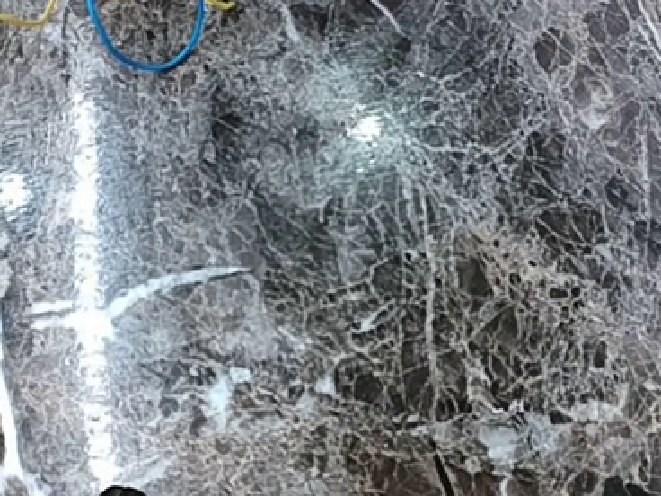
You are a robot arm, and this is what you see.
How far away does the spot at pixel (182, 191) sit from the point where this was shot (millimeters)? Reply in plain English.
Seen from the camera, the spot at pixel (182, 191) lies at a depth of 188 millimeters.

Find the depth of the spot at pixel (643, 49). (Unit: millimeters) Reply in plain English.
The spot at pixel (643, 49) lies at roughly 197 millimeters from the camera.

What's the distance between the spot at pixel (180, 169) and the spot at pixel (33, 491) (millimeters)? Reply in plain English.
The distance separating the spot at pixel (180, 169) and the spot at pixel (33, 491) is roughly 111 millimeters.

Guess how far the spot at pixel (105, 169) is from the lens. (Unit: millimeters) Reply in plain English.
The distance from the camera to the spot at pixel (105, 169) comes out to 192 millimeters.

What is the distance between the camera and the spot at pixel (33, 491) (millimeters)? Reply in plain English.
Along the camera's viewing axis, the spot at pixel (33, 491) is 164 millimeters out.

